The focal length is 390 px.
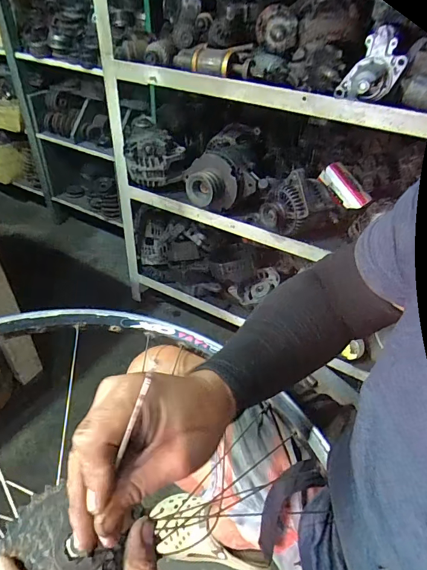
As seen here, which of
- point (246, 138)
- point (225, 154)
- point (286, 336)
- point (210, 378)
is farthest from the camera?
point (246, 138)

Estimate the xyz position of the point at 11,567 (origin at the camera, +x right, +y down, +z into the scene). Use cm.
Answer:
(-14.1, 19.7, 27.0)

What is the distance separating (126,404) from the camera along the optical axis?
0.248m

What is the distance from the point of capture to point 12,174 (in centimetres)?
179.5

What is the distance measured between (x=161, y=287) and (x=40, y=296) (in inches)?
18.59

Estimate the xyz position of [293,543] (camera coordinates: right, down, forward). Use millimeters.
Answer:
(101, 325, 488)

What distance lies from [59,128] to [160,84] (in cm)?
82.3

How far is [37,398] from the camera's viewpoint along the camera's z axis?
3.623 ft

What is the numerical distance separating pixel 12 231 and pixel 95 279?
0.525 metres

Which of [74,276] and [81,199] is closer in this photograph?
[74,276]

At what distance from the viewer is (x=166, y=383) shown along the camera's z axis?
287 millimetres

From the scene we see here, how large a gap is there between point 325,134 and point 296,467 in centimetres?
93.5

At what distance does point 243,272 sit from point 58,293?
74.1cm

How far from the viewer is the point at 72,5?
4.243ft

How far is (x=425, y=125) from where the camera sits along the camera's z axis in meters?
0.663

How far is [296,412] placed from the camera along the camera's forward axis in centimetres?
47.8

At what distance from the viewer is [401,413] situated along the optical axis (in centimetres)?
31.6

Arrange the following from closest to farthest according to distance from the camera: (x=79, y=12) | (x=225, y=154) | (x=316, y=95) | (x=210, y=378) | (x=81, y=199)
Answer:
(x=210, y=378)
(x=316, y=95)
(x=225, y=154)
(x=79, y=12)
(x=81, y=199)

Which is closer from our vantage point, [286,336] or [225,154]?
[286,336]

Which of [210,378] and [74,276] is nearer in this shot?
[210,378]

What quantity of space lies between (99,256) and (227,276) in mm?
742

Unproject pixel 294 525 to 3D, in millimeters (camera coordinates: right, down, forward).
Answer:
(102, 301, 485)

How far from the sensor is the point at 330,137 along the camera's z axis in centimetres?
109.3
